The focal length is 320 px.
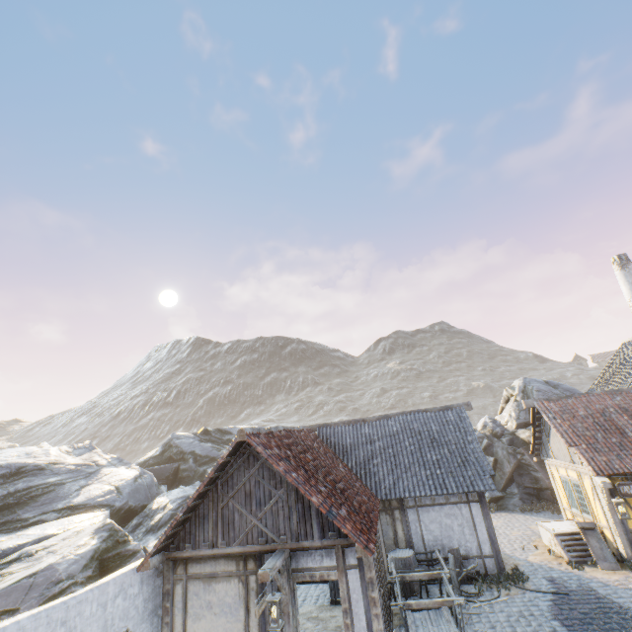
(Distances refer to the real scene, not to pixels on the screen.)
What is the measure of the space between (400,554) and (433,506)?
2200 millimetres

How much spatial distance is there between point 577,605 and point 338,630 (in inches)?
279

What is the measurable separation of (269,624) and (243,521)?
2.37m

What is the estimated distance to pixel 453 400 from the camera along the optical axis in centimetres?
7100

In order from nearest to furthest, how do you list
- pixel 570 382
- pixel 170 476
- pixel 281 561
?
pixel 281 561, pixel 170 476, pixel 570 382

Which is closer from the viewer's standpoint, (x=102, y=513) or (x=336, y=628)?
(x=336, y=628)

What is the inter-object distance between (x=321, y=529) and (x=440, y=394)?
75749mm

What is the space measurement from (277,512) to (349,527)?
2.08 metres

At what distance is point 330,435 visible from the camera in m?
15.2

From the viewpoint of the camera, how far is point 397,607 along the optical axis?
8.59 m

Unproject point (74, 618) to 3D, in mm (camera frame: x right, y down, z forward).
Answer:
(-5342, 6697, 6992)

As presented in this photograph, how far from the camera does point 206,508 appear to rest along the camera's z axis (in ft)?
29.3

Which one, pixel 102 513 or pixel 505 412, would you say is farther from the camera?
pixel 505 412

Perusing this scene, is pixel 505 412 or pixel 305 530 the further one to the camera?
pixel 505 412

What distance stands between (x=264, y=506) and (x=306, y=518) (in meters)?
1.22

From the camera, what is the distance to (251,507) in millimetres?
8680

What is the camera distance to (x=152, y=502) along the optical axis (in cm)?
1964

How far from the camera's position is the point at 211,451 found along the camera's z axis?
2627 centimetres

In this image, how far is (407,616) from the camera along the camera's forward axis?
31.3 ft

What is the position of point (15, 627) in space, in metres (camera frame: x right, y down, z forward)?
(-5.82, 6.03, 6.12)

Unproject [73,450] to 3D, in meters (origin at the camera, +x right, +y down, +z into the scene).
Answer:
(-17.21, 9.57, 22.44)

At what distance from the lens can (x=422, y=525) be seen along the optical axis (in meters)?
12.4

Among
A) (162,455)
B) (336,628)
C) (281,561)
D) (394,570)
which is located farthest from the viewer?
(162,455)
